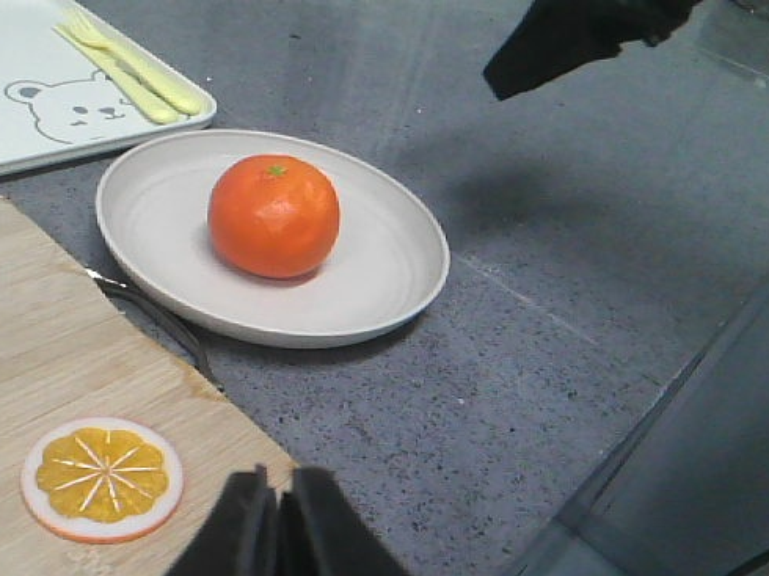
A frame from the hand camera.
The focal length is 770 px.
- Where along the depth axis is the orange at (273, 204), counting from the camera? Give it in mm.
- 394 millimeters
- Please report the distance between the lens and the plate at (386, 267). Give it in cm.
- 45.9 centimeters
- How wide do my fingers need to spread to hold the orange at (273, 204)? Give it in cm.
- 7.1 centimeters
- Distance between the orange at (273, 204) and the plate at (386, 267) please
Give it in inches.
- 3.8 inches
